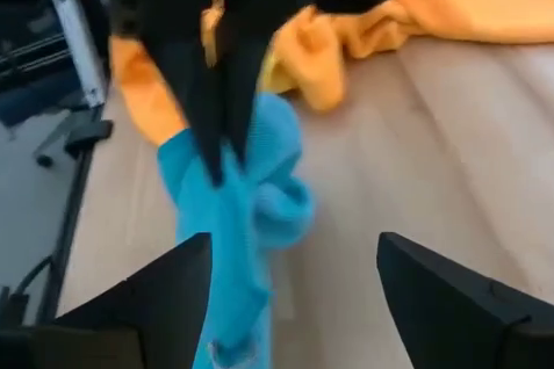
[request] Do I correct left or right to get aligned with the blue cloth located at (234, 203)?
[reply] I'd say left.
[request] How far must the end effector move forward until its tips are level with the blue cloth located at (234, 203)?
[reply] Roughly 2.3 in ahead of the tips.
